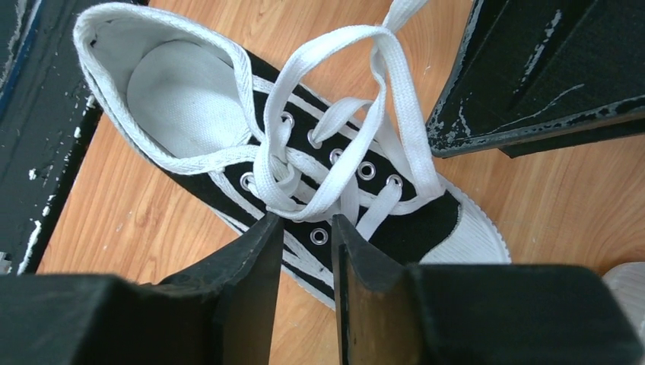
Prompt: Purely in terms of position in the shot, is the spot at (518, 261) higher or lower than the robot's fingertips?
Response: lower

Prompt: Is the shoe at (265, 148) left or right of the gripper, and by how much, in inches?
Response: left by 0.6

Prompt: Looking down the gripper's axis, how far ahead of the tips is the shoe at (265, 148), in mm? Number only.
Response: 6

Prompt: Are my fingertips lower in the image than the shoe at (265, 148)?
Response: yes

